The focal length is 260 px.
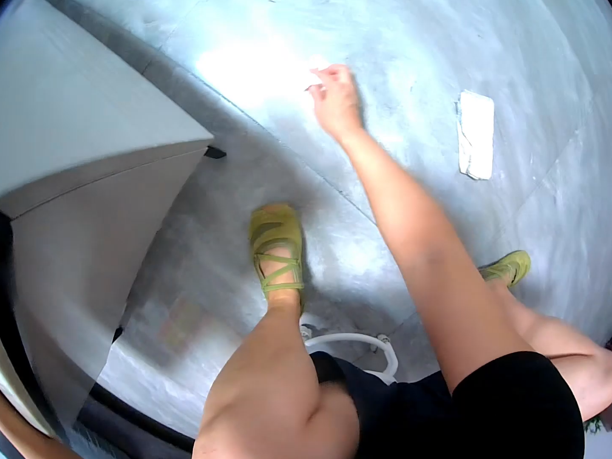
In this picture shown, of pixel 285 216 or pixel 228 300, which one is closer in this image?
pixel 285 216

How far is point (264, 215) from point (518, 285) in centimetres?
70.8

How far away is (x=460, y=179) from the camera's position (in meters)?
0.444

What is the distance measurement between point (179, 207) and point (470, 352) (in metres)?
0.524

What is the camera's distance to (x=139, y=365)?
687 millimetres

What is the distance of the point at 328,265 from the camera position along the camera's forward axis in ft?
1.700

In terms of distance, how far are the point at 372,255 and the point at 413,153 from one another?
8.39 inches

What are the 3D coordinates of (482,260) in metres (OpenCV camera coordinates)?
(0.418, 0.069, 0.510)

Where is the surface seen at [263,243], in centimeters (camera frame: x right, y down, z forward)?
(-7.6, 2.4, 46.1)

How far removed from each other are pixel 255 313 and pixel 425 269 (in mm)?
422

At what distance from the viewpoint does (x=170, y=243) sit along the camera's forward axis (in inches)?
20.37

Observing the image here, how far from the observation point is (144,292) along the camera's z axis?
0.576m

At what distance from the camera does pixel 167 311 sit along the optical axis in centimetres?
59.1

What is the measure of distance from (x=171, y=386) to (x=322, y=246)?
755 mm

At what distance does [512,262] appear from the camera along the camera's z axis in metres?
0.477

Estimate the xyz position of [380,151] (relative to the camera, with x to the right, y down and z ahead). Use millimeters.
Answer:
(100, -108, 336)

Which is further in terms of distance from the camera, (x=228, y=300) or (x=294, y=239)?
(x=228, y=300)

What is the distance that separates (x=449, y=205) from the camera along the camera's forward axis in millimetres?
466

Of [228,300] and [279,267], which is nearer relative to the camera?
[279,267]

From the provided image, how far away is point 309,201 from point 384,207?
0.630 feet

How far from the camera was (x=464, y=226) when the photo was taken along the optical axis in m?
0.481
